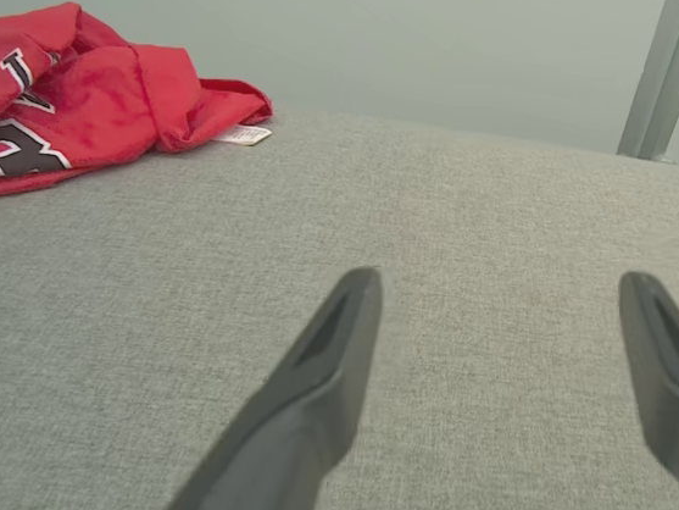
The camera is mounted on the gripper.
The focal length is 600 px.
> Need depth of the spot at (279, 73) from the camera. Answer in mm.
about 772 millimeters
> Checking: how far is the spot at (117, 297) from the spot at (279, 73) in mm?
about 554 millimeters
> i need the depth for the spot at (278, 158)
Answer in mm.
about 383 millimeters
